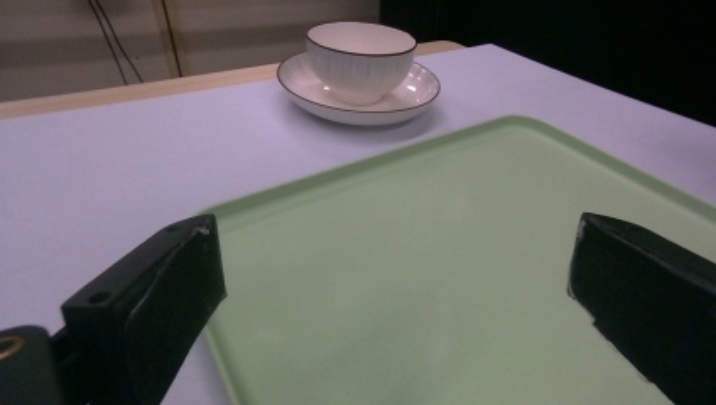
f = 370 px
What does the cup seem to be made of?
Glazed ceramic or porcelain
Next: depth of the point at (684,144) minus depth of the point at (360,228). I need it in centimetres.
About 15.5 centimetres
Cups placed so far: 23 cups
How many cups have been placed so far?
So far, 23 cups have been placed.
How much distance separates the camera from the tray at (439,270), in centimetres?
About 23.5 centimetres
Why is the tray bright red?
It isn't red; it's light green.
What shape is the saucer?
The saucer is round.
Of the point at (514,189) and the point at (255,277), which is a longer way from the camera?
The point at (514,189)
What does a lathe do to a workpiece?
A lathe spins the workpiece so a cutting tool can shape it.
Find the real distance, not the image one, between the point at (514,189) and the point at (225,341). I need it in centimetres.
About 25.2 centimetres
